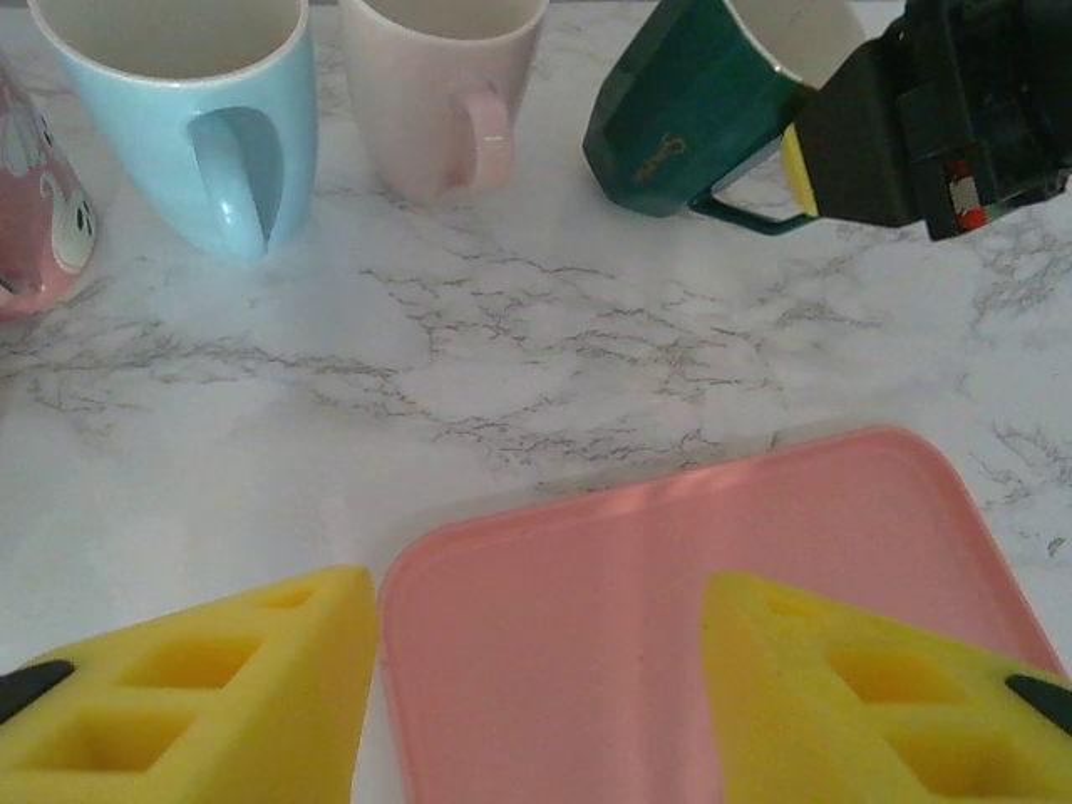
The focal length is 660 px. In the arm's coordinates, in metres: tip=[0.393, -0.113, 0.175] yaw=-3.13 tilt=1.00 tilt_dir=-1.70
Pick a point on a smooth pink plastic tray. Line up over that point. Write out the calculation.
Smooth pink plastic tray: pixel (541, 627)
Spot straight below the gripper: (449, 676)
Error right in the image ≈ 0.034 m
Error up in the image ≈ 0.018 m
Image right, in the arm's axes = (cos(yaw), sin(yaw)) = (cos(-3.13), sin(-3.13)) = (-1.000, -0.012)
Image up, in the arm's axes = (-sin(yaw), cos(yaw)) = (0.012, -1.000)
Move = error right × image right + error up × image up = 0.034 × (-1.000, -0.012) + 0.018 × (0.012, -1.000) = (-0.034, -0.018) m
Goal = tip + move = (0.393, -0.113) + (-0.034, -0.018) = (0.359, -0.131) m
Length of the move = √((-0.034)² + (-0.018)²) = 0.038 m
Already lined up (within 0.02 m)? 0.038 ≥ 0.02, so no
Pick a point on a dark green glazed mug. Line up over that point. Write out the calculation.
Dark green glazed mug: pixel (697, 101)
Spot straight below the gripper: (449, 676)
Error right in the image ≈ 0.075 m
Error up in the image ≈ 0.204 m
Image right, in the arm's axes = (cos(yaw), sin(yaw)) = (cos(-3.13), sin(-3.13)) = (-1.000, -0.012)
Image up, in the arm's axes = (-sin(yaw), cos(yaw)) = (0.012, -1.000)
Move = error right × image right + error up × image up = 0.075 × (-1.000, -0.012) + 0.204 × (0.012, -1.000) = (-0.073, -0.205) m
Goal = tip + move = (0.393, -0.113) + (-0.073, -0.205) = (0.320, -0.318) m
Length of the move = √((-0.073)² + (-0.205)²) = 0.218 m
Already lined up (within 0.02 m)? 0.218 ≥ 0.02, so no
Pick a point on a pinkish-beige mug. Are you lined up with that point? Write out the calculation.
Pinkish-beige mug: pixel (46, 213)
Spot straight below the gripper: (449, 676)
Error right in the image ≈ -0.161 m
Error up in the image ≈ 0.148 m
Image right, in the arm's axes = (cos(yaw), sin(yaw)) = (cos(-3.13), sin(-3.13)) = (-1.000, -0.012)
Image up, in the arm's axes = (-sin(yaw), cos(yaw)) = (0.012, -1.000)
Move = error right × image right + error up × image up = -0.161 × (-1.000, -0.012) + 0.148 × (0.012, -1.000) = (0.163, -0.146) m
Goal = tip + move = (0.393, -0.113) + (0.163, -0.146) = (0.556, -0.259) m
Length of the move = √(0.163² + (-0.146)²) = 0.219 m
Lined up (within 0.02 m)? 0.219 ≥ 0.02, so no
